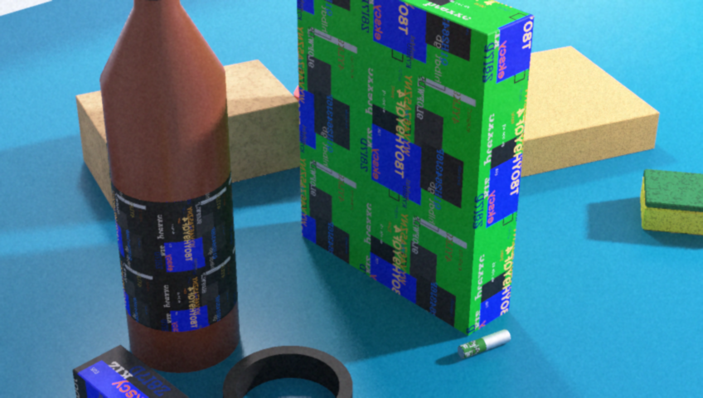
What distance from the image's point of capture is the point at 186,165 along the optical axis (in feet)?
2.859

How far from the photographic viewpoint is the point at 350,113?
1010 millimetres

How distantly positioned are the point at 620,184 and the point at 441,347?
0.315 metres

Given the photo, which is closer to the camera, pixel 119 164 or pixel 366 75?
pixel 119 164

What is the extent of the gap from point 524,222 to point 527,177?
8.3cm

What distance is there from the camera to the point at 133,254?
91.7cm

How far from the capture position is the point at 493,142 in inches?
36.27

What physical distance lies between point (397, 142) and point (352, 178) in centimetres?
7.5

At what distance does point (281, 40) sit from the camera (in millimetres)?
1489

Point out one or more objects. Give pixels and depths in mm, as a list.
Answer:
- battery [483,343]: 981 mm

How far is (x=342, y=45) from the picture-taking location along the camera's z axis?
986 mm

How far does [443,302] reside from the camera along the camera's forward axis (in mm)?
1010

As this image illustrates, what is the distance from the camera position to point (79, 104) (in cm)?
119.4

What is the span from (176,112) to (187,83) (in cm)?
2.1

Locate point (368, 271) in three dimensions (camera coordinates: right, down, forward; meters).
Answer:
(0.015, 0.062, 1.072)

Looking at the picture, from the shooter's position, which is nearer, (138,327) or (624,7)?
(138,327)

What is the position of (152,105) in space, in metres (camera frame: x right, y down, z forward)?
(-0.134, -0.063, 0.842)

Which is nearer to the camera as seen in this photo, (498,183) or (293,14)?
(498,183)
